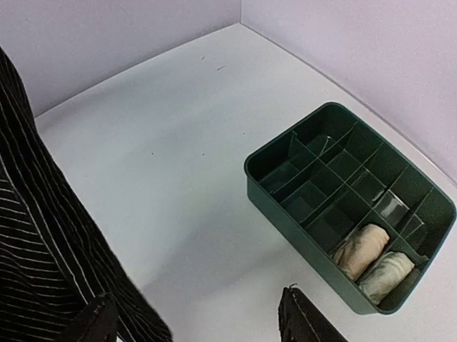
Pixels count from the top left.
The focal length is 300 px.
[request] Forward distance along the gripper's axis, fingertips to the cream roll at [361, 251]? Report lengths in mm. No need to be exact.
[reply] Estimated 204 millimeters.
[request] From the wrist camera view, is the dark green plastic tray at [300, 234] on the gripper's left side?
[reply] no
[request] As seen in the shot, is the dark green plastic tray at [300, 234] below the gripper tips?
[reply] No.
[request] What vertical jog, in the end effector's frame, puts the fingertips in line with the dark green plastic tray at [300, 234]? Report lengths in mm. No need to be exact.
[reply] It's 174 millimeters down in the gripper's frame.
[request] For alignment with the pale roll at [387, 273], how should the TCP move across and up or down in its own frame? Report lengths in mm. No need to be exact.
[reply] It's 271 millimeters right and 214 millimeters down.
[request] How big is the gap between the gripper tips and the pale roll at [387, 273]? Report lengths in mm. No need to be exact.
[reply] Approximately 385 millimeters.
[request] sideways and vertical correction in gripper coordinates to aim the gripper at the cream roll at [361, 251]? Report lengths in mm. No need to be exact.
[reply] Go 233 millimeters right and 195 millimeters down.
